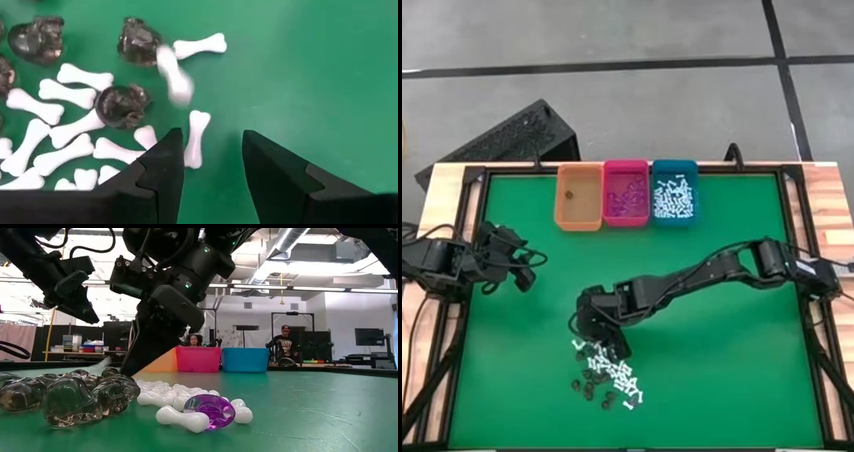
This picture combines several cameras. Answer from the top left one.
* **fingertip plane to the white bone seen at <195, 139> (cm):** 0.5
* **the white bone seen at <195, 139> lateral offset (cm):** left: 0.8
